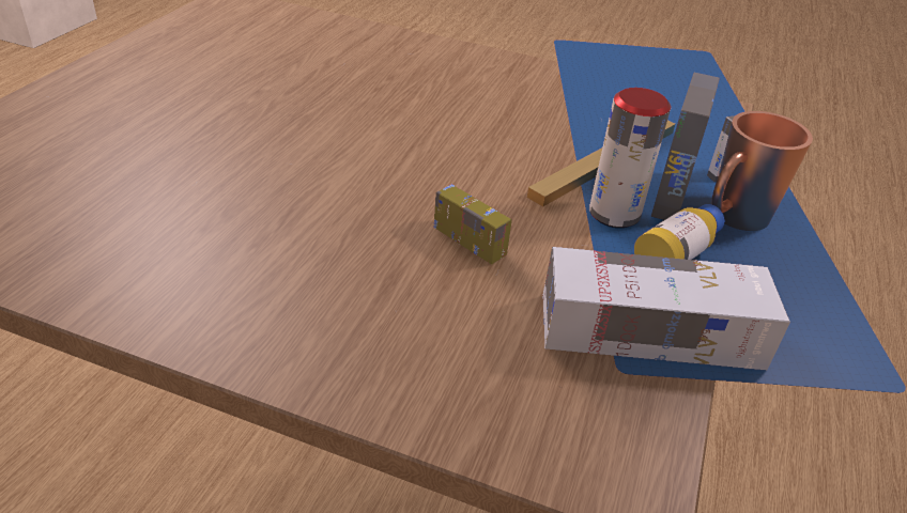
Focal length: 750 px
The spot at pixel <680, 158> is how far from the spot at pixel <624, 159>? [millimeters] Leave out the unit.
65
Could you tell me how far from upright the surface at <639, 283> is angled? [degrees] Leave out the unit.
90
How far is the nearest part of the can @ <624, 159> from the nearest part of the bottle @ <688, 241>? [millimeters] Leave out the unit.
31
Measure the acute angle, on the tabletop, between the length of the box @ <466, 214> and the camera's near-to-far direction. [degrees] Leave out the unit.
49
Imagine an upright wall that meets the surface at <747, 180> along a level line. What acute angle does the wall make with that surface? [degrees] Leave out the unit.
4
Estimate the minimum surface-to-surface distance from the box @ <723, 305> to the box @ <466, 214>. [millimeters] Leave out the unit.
59
